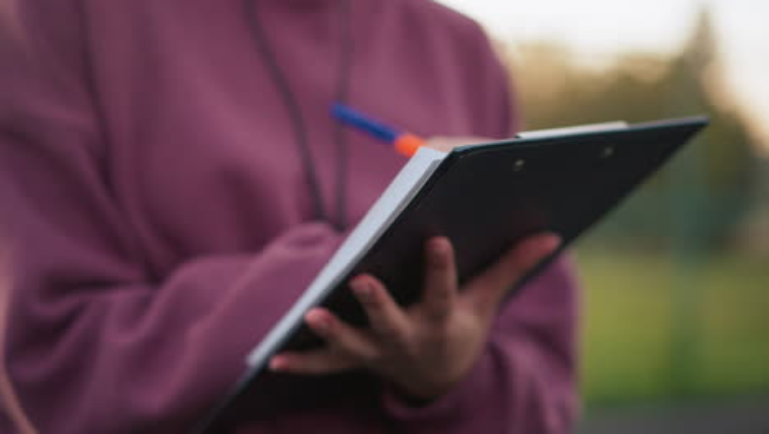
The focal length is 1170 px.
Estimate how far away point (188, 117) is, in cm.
108.1
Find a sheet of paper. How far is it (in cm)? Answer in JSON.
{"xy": [354, 245], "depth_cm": 87.8}
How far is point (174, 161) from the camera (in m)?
1.071
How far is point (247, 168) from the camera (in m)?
1.084
